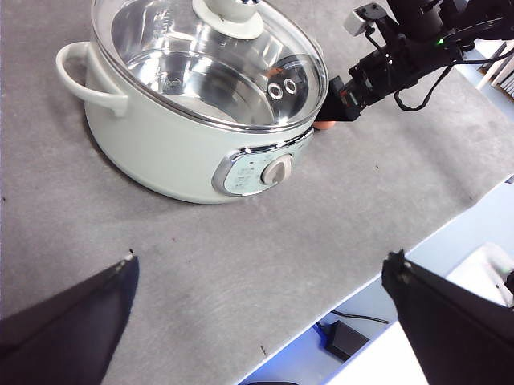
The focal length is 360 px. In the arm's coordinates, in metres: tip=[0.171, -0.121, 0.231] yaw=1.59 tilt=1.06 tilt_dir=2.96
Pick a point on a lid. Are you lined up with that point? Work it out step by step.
Lid: at (274, 86)
Where the gripper would land if lowered vertically: below the picture
Gap right in the picture ≈ 0.064 m
Gap up in the picture ≈ 0.320 m
Picture right, in the arm's axes = (cos(yaw), sin(yaw)) = (cos(1.59), sin(1.59)) = (-0.019, 1.000)
Picture up, in the arm's axes = (-sin(yaw), cos(yaw)) = (-1.000, -0.019)
Move = gap right · picture right + gap up · picture up = 0.064 · (-0.019, 1.000) + 0.320 · (-1.000, -0.019) = (-0.321, 0.058) m
Goal = tip + move = (0.171, -0.121) + (-0.321, 0.058) = (-0.150, -0.063) m
Distance to move = √((-0.321)² + 0.058²) = 0.326 m
Lined up (within 0.02 m)? 0.326 ≥ 0.02, so no
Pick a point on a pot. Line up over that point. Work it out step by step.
Pot: at (204, 99)
Where the gripper would land if lowered vertically: below the picture
Gap right in the picture ≈ -0.010 m
Gap up in the picture ≈ 0.345 m
Picture right, in the arm's axes = (cos(yaw), sin(yaw)) = (cos(1.59), sin(1.59)) = (-0.019, 1.000)
Picture up, in the arm's axes = (-sin(yaw), cos(yaw)) = (-1.000, -0.019)
Move = gap right · picture right + gap up · picture up = -0.010 · (-0.019, 1.000) + 0.345 · (-1.000, -0.019) = (-0.345, -0.017) m
Goal = tip + move = (0.171, -0.121) + (-0.345, -0.017) = (-0.174, -0.138) m
Distance to move = √((-0.345)² + (-0.017)²) = 0.345 m
Lined up already (within 0.02 m)? 0.345 ≥ 0.02, so no
